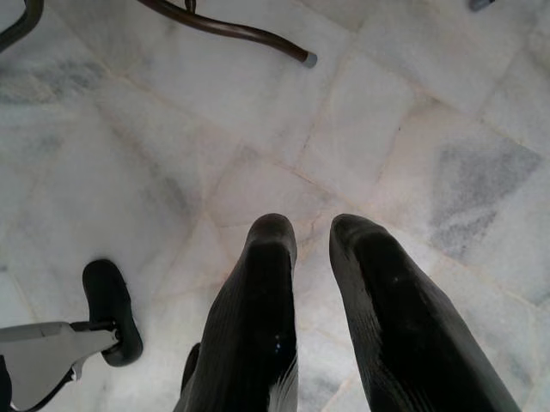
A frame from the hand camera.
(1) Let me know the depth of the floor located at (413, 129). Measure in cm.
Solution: about 66.4 centimeters
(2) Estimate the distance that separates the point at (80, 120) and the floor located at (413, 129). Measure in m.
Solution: about 0.649 meters
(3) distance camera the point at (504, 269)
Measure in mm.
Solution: about 644 millimeters
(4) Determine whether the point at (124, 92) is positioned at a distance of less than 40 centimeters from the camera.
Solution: no
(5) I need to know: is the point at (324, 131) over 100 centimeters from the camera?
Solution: no
